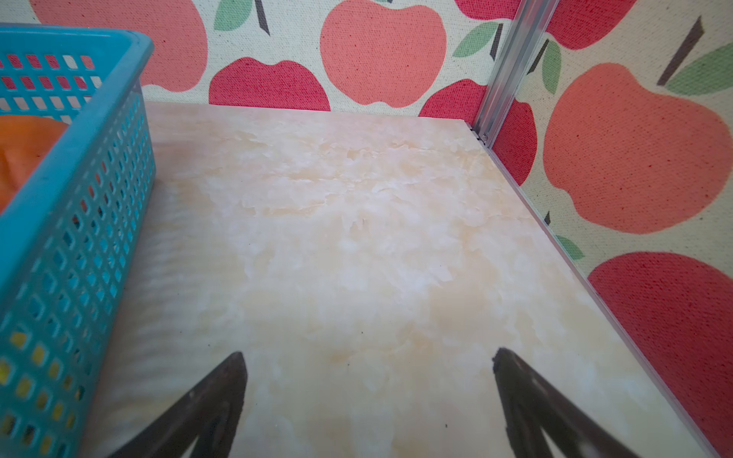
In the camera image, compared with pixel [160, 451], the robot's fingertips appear higher.
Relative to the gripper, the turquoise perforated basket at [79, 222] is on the left.
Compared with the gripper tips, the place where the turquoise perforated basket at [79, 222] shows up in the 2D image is higher.
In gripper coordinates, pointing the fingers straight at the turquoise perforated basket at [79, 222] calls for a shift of 0.14 m to the left and 0.03 m up.
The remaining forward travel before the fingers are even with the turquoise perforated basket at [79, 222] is 0.05 m.
